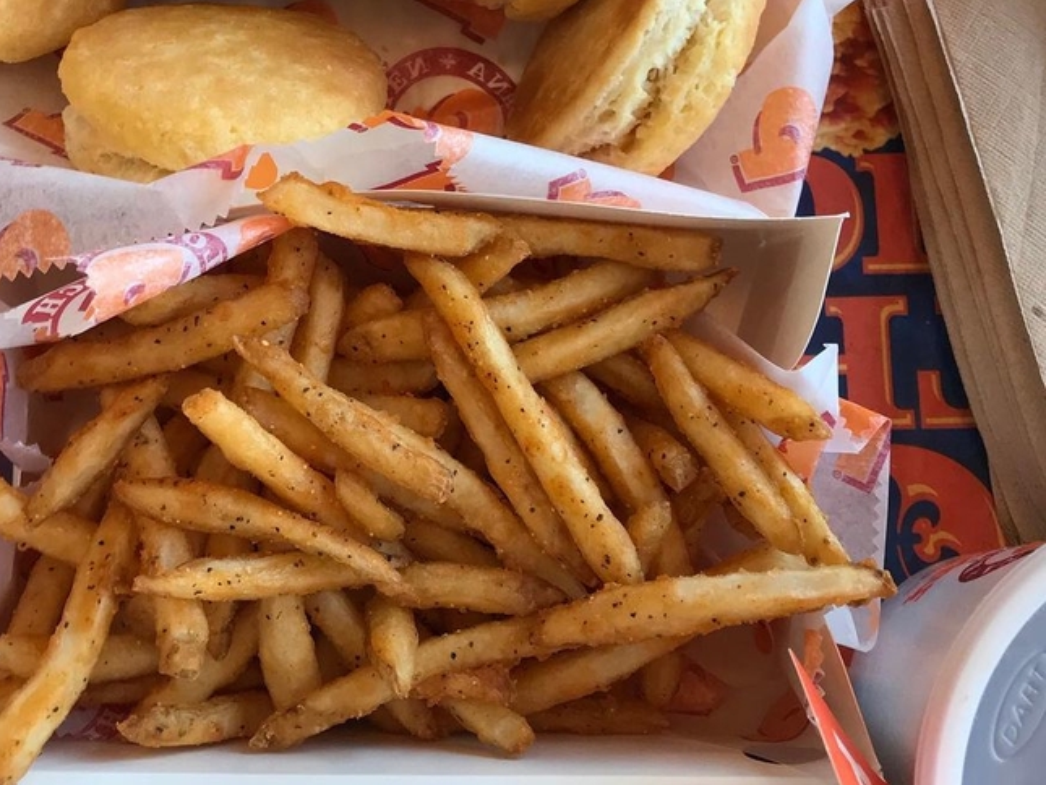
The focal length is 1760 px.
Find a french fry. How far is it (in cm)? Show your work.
Position in the image: (531, 424)
Edge pixels: (417, 255), (628, 583)
Span in the image = √((628 − 417)² + (583 − 255)²) = 390 px
Actual span ≈ 8.0 cm
Distance from the camera = focal length × actual span / span in the image = 1760 × 8.0 / 390 = 36.1 cm
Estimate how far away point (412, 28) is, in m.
0.455
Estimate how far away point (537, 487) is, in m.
0.368
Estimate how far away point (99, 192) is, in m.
0.384
